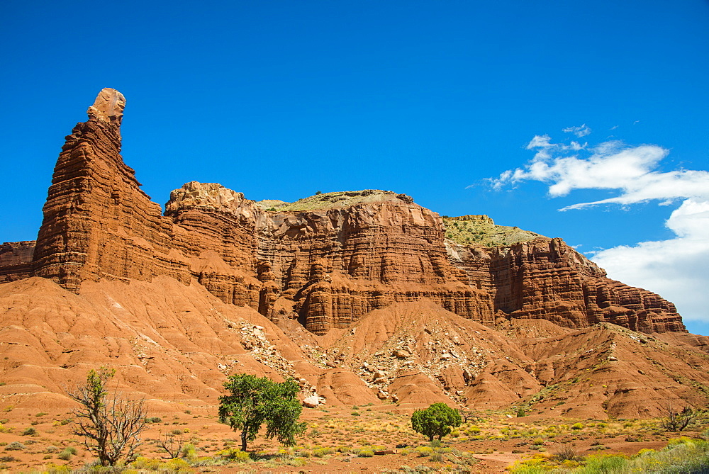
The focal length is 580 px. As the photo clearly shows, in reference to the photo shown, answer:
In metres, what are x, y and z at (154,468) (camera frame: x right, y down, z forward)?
(-9.91, 11.51, 28.70)

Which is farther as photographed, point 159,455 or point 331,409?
point 331,409

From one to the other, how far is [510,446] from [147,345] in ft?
126

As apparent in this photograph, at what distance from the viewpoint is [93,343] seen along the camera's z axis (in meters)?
55.4

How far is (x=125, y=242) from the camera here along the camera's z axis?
238ft

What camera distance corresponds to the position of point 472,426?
58.2m

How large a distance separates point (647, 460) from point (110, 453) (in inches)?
999

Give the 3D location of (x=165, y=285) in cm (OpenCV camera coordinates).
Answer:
(-2525, 654, 7725)

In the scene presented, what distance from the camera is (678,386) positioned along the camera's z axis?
71.1 metres

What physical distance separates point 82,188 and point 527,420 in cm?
5769

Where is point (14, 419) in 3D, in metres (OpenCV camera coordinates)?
(-24.30, 13.02, 41.31)

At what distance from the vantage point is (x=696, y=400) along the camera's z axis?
217 ft

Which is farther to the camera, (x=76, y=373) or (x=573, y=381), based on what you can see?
(x=573, y=381)

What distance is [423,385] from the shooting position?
77375mm

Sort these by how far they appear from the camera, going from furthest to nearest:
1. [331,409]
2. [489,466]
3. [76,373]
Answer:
[331,409] → [76,373] → [489,466]

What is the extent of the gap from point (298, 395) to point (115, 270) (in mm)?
27096

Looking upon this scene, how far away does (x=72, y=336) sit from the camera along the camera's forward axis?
55688 mm

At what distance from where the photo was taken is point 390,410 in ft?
233

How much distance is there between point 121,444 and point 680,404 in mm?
61762

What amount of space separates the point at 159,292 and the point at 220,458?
45332 mm

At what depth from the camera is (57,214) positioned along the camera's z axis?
222ft

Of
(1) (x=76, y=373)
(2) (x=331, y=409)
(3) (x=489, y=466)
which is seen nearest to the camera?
(3) (x=489, y=466)

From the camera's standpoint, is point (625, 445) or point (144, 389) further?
point (144, 389)
